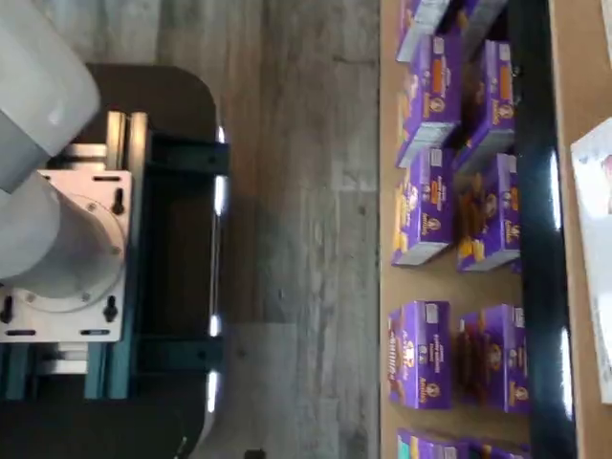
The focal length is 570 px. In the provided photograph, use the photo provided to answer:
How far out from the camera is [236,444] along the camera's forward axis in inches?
38.42

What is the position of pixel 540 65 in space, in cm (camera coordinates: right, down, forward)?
(14.8, -11.4, 38.0)

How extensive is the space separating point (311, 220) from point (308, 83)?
0.276 m

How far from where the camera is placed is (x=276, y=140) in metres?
1.100

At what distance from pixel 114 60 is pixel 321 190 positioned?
18.69 inches

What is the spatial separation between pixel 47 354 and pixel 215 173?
0.281 meters

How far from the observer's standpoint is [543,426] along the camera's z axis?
13.62 inches

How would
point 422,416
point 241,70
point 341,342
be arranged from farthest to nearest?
point 241,70
point 341,342
point 422,416

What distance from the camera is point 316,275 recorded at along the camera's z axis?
1.045 m

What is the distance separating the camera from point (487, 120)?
84.4 cm

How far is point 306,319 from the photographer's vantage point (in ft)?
3.368

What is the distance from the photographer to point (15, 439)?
0.650 m

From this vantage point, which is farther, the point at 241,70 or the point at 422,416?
the point at 241,70

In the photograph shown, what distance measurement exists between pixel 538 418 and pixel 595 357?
0.064 metres

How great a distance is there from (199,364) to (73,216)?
21.9cm

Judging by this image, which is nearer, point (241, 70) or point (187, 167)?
point (187, 167)

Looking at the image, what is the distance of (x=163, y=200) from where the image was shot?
2.357ft

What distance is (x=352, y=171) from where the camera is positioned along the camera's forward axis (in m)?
1.093

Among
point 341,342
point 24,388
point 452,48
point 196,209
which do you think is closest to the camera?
point 24,388

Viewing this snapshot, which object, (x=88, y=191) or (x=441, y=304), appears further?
(x=441, y=304)

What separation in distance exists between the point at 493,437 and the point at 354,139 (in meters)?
0.579

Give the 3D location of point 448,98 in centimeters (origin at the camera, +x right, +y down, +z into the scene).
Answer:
(19.5, -20.3, 83.4)

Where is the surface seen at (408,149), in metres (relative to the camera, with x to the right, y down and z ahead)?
(0.154, -0.146, 0.935)
